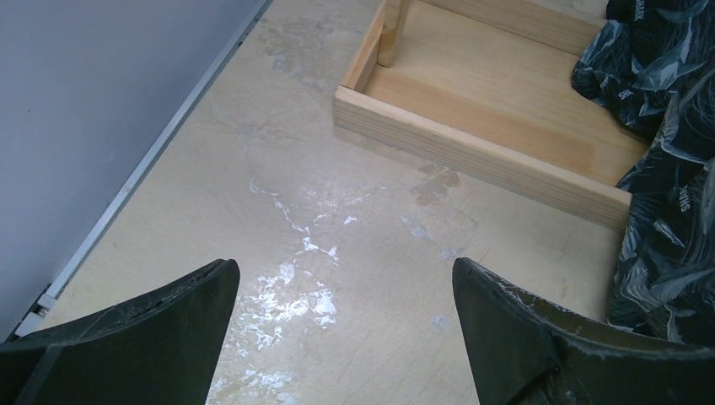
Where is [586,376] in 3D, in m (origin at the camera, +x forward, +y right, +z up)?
(0.061, 0.038, -0.029)

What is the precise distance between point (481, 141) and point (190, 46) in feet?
1.15

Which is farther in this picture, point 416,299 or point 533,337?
point 416,299

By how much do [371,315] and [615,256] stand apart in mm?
268

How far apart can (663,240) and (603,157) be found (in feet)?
0.44

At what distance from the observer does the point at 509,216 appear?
392 mm

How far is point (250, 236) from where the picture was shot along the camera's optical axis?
0.37 m

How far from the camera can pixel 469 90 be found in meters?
0.44

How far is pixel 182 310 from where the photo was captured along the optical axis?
102 millimetres

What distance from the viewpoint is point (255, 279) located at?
352 mm

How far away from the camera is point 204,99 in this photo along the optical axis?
1.367ft

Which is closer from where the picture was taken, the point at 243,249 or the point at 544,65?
the point at 243,249

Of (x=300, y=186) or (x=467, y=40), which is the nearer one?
(x=300, y=186)

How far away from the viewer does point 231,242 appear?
0.36m

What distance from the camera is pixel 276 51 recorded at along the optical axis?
44.6cm

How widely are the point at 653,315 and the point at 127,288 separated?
482 millimetres

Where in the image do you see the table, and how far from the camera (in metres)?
[346, 278], 0.358 metres

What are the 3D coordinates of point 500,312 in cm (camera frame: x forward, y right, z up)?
(9.8, 3.7, -2.9)
